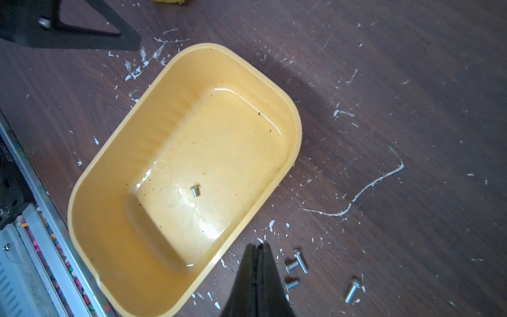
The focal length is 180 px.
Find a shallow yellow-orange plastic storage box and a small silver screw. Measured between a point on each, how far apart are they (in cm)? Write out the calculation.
Shallow yellow-orange plastic storage box: at (210, 130), depth ≈ 24.1 cm
Small silver screw: at (354, 286), depth ≈ 19.0 cm
Gap in the image plane ≈ 23.3 cm
Depth gap = 24.1 - 19.0 = 5.1 cm
Distance = sqrt(gap in the image plane^2 + depth gap^2) = sqrt(23.3^2 + 5.1^2) = 23.9 cm
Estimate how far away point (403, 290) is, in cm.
18.5
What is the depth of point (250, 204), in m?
0.219
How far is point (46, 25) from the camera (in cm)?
13.2
